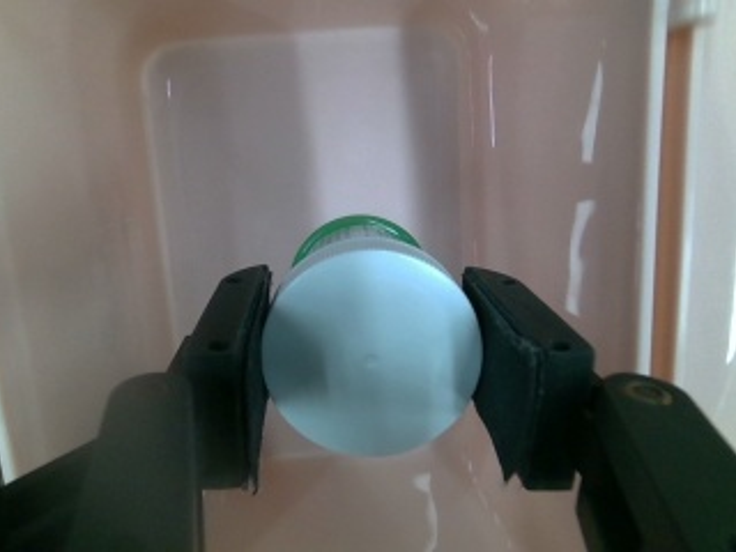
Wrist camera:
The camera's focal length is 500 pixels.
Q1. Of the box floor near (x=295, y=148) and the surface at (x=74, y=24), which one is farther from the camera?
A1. The box floor near (x=295, y=148)

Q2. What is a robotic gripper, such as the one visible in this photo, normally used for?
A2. It is normally used for grasping, holding and moving objects.

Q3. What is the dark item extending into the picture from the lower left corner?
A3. A black gripper finger.

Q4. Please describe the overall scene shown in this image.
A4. Two black gripper fingers hold a container with a round, pale lid, and a green part is visible just beyond the lid. Beneath it is a smooth, light-coloured bin with a pinkish tint and shiny reflections on its walls.

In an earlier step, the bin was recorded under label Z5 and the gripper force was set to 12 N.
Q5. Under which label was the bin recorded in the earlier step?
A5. Label Z5.

